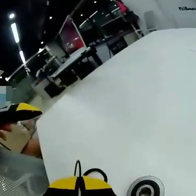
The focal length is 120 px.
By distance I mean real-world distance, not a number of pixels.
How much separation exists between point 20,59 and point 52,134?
14.352 ft

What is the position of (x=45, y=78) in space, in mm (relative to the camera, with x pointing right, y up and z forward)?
(-1593, 674, 3320)

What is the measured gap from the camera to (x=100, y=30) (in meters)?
2.583

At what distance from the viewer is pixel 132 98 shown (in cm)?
25.5

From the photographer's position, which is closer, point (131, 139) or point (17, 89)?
point (131, 139)

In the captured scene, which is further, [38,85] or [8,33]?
[38,85]

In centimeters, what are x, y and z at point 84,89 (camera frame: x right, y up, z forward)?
(-5.3, 3.4, 46.0)

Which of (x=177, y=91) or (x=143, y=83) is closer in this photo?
(x=177, y=91)

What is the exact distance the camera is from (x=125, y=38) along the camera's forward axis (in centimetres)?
200.3

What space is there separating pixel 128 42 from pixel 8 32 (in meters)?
2.989

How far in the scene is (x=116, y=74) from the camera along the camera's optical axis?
1.356 feet

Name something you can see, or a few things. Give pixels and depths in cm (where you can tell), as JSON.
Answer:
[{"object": "held ring", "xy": [78, 167]}, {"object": "wheel", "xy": [145, 192], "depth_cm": 8.2}]

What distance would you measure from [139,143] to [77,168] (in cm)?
11.2

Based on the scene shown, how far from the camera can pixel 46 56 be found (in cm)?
364.8

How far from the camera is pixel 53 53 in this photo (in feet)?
12.358

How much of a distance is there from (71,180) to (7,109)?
16.7 centimetres

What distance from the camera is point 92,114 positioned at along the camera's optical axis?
28.5 cm

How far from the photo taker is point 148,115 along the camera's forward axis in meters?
0.190
